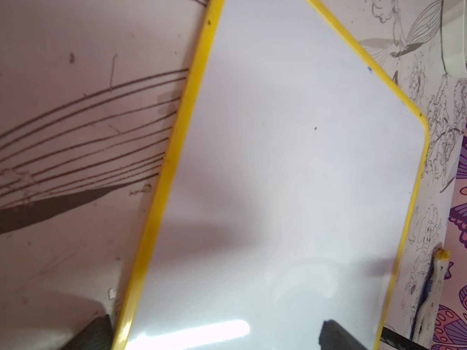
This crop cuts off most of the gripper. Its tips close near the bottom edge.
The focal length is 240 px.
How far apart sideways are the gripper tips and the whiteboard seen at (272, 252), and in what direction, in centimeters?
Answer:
right 3.2 centimeters
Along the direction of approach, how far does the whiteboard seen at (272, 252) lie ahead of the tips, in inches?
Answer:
1.8 inches
